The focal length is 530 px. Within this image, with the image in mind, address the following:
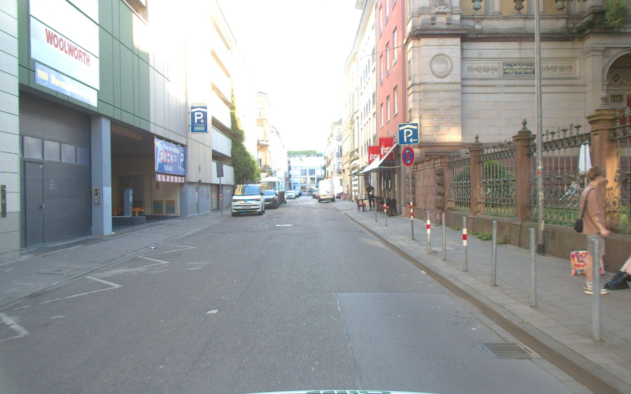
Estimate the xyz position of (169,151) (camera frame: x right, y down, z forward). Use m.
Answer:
(-7.64, -2.03, 26.78)

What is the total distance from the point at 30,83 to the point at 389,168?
859 inches

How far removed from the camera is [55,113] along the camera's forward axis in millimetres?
15660

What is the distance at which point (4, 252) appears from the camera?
11.6 metres

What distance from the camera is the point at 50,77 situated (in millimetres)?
14313

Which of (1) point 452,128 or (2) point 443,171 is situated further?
(1) point 452,128

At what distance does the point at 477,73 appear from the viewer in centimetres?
2507

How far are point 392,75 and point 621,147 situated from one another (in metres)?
21.6

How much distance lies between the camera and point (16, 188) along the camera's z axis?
39.9 ft

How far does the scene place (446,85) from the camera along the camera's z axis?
2424cm

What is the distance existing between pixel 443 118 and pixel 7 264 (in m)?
18.5

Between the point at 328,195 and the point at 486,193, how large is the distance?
5050 cm

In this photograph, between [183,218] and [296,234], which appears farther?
[183,218]

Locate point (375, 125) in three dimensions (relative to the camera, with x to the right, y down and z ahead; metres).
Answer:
(4.02, -4.75, 38.84)

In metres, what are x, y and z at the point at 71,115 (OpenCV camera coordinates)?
(-7.80, -2.34, 16.59)

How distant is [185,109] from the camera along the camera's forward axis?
30.3m

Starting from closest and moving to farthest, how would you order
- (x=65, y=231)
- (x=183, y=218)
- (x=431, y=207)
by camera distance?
(x=65, y=231) < (x=431, y=207) < (x=183, y=218)

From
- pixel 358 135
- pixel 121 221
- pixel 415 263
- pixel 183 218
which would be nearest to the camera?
pixel 415 263

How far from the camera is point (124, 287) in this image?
348 inches

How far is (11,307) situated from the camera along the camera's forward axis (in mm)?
7802

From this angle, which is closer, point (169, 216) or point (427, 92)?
point (427, 92)

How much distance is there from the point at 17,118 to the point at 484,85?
19.7 meters

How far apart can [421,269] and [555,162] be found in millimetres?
3546
